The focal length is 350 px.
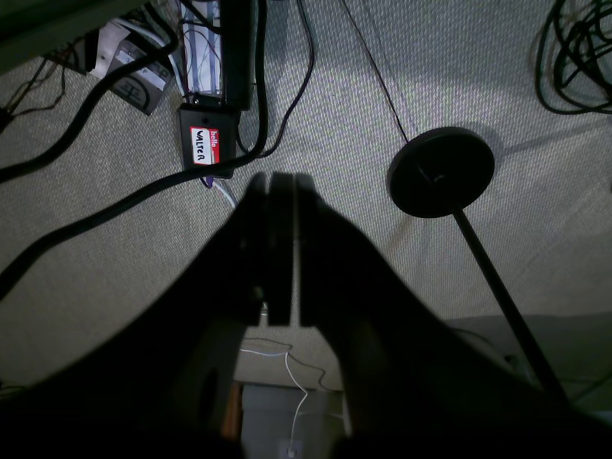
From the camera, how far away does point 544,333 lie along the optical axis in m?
1.220

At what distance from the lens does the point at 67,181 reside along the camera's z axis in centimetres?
84.7

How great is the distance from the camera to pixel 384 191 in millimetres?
825

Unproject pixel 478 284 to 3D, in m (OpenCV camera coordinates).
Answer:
(0.507, 0.163, 1.058)

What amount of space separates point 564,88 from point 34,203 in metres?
1.229

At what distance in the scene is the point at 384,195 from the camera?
83.1 cm

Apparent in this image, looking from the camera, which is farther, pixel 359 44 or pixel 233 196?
pixel 233 196

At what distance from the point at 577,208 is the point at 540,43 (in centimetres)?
43.4

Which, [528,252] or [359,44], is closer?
[359,44]

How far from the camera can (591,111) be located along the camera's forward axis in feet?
2.303

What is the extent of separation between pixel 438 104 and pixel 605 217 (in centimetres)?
55.2

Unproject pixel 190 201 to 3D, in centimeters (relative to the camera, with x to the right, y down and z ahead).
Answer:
(-30.1, -7.3, 89.2)

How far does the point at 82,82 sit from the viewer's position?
2.274 ft

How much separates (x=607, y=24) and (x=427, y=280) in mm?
674

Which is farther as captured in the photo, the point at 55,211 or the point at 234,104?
the point at 55,211

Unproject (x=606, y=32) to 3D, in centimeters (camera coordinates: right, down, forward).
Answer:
(50.5, -33.2, 60.7)

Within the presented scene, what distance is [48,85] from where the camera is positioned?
27.15 inches

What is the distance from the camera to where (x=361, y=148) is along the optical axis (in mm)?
750

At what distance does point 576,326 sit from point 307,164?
3.574 ft

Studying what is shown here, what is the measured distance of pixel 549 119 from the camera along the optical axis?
708mm

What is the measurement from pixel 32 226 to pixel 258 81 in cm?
78.6
